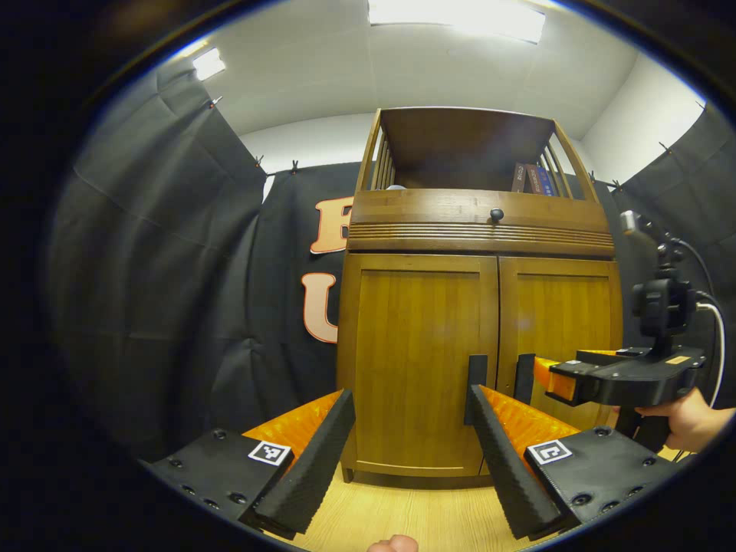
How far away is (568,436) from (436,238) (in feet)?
1.329

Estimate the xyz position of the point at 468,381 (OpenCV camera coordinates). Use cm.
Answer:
(14.7, 18.4, 31.8)

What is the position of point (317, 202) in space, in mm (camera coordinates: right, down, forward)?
(-256, -401, 1122)

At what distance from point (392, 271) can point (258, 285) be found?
2.709ft

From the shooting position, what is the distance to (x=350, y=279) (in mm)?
445

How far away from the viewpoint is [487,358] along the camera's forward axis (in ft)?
1.050

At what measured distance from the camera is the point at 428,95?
5.046 ft

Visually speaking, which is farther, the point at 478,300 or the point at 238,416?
the point at 238,416

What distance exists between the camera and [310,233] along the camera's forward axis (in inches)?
42.28

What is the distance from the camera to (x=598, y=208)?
1.114 ft

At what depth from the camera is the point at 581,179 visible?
39.3cm

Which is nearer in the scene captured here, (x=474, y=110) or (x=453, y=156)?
(x=474, y=110)

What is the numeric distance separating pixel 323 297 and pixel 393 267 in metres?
0.597

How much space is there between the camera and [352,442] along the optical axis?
373 mm

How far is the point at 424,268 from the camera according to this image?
1.373 ft

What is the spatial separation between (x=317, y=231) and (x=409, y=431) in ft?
3.080

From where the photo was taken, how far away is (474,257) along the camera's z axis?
398 mm

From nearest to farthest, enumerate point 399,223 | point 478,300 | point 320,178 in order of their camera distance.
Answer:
point 478,300, point 399,223, point 320,178

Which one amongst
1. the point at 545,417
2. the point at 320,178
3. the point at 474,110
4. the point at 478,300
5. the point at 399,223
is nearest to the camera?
the point at 545,417

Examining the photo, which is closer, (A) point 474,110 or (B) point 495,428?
(B) point 495,428

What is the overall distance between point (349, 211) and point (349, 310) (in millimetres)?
727

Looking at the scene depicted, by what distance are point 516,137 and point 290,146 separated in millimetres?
1966

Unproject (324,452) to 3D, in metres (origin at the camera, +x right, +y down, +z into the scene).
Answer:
(-0.025, 0.090, 0.083)
